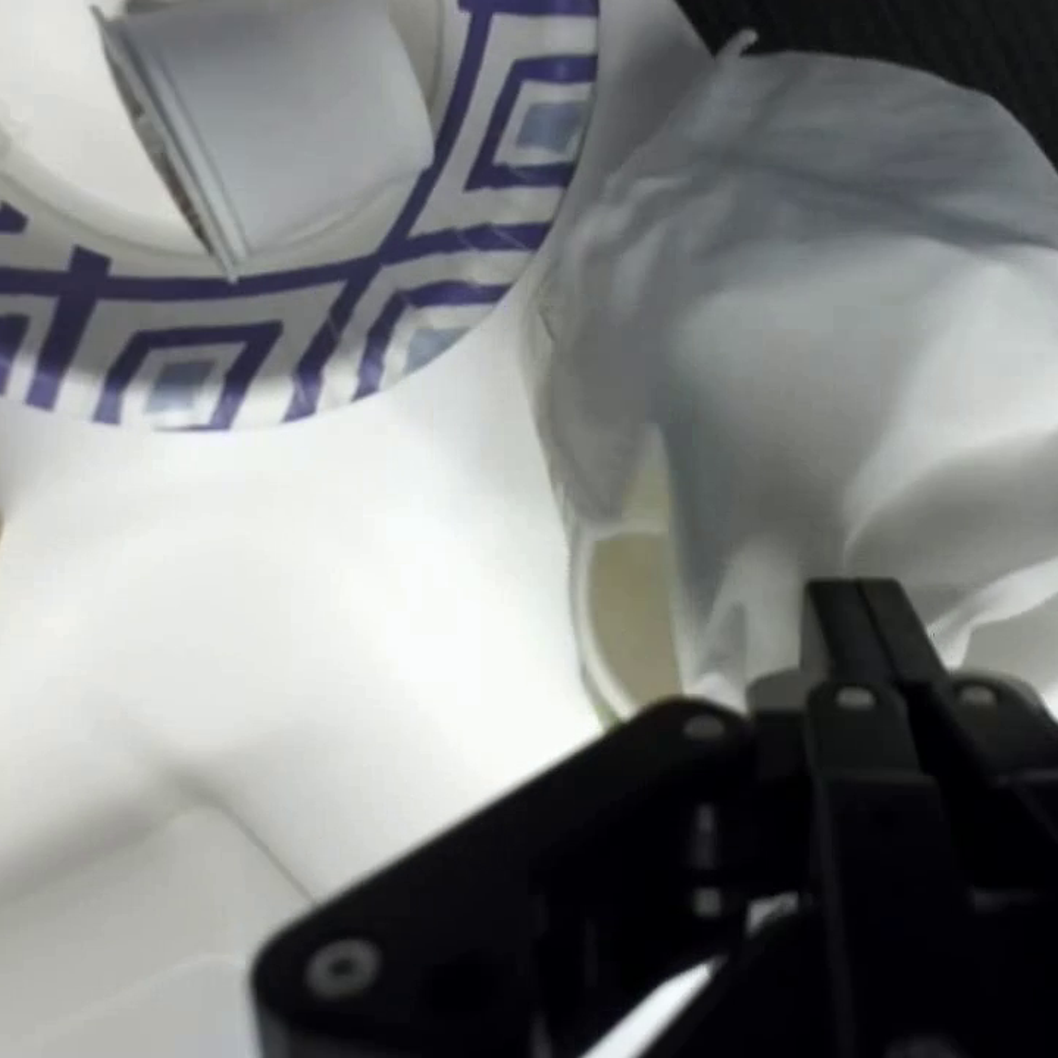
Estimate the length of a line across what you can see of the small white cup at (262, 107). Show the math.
True span ~ 4.7 cm
Edge pixels: (150, 152), (404, 51)
Apparent span = sqrt((404 - 150)**2 + (152 - 51)**2) = 273 px
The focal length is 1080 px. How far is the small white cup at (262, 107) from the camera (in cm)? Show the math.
Depth = focal length * true span / apparent span = 1080 * 4.7 / 273 = 18.6 cm
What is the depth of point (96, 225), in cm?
21.7
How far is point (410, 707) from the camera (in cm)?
29.6
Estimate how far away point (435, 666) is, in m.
0.292
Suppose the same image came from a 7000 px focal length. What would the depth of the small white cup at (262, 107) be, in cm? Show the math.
Depth = focal length * true span / apparent span = 7000 * 4.7 / 273 = 120.5 cm
